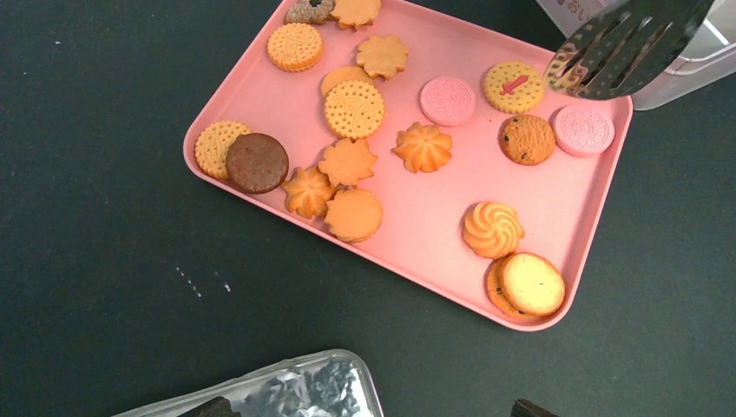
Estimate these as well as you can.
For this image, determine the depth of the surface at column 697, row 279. 25.5 cm or so.
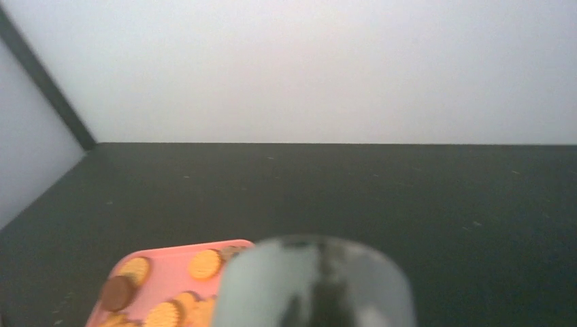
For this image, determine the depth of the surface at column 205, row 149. 66.4 cm or so.
